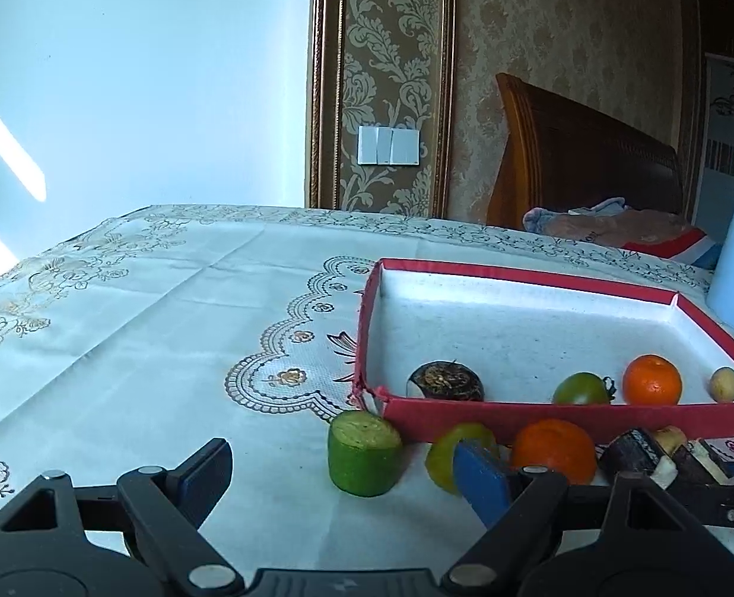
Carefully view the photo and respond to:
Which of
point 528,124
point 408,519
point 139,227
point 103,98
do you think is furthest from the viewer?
point 528,124

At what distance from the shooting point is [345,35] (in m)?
0.855

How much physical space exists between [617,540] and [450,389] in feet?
0.538

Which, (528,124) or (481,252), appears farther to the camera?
(528,124)

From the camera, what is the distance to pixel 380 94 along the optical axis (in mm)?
956

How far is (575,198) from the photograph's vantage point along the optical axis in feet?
4.572

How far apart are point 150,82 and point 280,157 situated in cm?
32.5

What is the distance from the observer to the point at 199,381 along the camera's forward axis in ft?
0.839

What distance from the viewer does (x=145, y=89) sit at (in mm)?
732

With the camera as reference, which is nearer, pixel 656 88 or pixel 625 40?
pixel 625 40

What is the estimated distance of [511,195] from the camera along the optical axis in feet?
4.140

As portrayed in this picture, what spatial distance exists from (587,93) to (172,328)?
1.795 meters

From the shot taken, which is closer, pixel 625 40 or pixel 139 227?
pixel 139 227

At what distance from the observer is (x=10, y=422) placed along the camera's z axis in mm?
192

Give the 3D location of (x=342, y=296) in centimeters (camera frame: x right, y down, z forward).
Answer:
(-2.2, -0.2, 39.0)

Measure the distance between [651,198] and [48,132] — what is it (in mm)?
2387

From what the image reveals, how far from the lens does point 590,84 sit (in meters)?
1.498

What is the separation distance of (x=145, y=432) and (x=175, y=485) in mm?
136

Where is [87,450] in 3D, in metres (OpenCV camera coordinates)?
(-0.144, 0.076, 0.187)

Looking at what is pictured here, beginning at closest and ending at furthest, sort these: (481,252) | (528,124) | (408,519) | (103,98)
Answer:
(408,519) < (481,252) < (103,98) < (528,124)

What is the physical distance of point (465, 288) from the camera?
0.382 metres

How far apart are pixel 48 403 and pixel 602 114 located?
1.956 meters

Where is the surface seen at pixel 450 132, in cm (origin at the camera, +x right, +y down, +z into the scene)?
(22.6, -44.6, 112.4)
